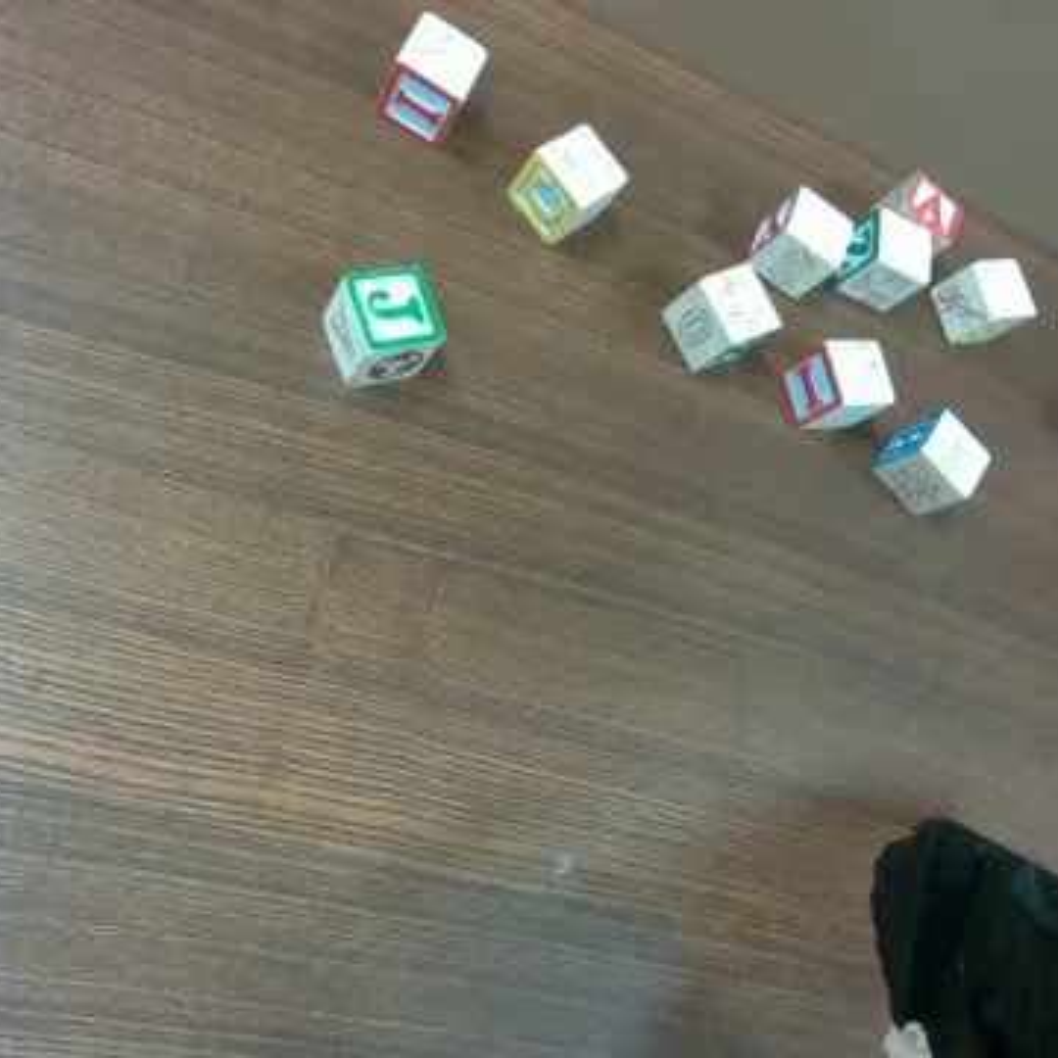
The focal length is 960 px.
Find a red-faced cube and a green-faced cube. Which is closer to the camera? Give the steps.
Red-faced cube: pixel (442, 57), depth ≈ 36.5 cm
Green-faced cube: pixel (383, 324), depth ≈ 32.3 cm
Comparison: 32.3 < 36.5
Closer to the camera: green-faced cube
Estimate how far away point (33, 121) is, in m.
0.33
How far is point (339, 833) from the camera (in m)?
0.30
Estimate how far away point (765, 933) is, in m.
0.34
